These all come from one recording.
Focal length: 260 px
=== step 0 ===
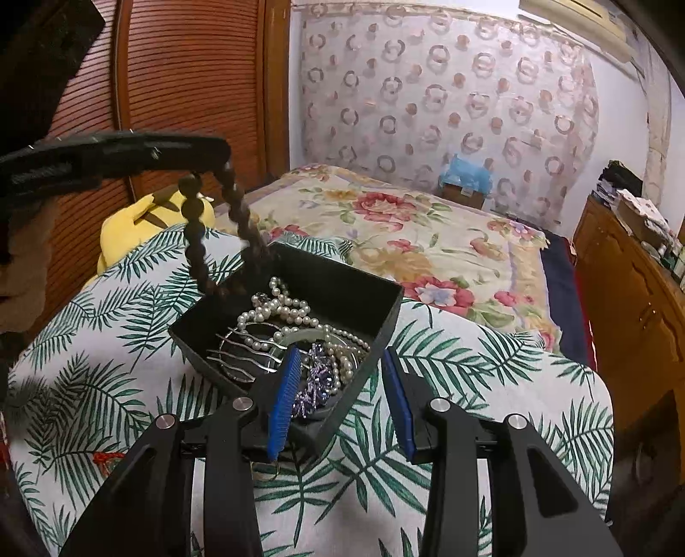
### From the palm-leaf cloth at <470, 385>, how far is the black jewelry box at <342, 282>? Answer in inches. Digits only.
5.4

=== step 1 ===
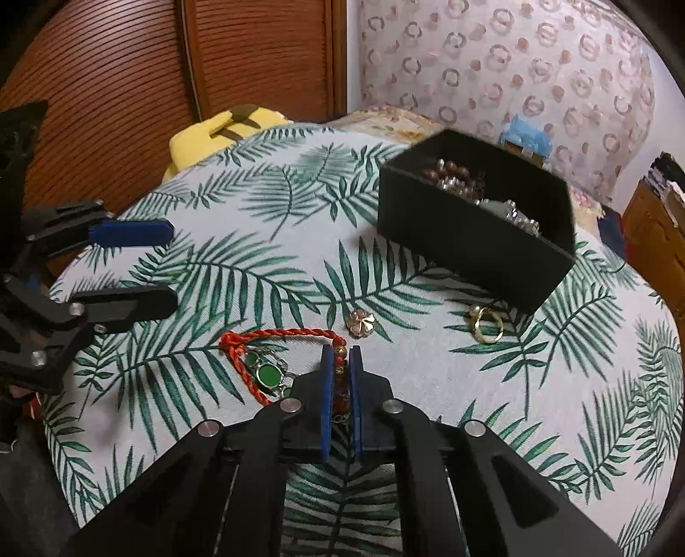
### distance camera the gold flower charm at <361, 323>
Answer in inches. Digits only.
5.6

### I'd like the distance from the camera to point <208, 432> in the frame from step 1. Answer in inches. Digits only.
2.4

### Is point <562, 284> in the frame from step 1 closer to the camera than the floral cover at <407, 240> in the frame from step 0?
yep

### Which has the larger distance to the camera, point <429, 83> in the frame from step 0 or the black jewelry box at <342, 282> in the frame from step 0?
point <429, 83> in the frame from step 0

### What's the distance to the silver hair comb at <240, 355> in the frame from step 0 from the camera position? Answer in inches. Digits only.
7.9

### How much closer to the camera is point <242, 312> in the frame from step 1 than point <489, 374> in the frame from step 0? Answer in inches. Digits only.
1.6

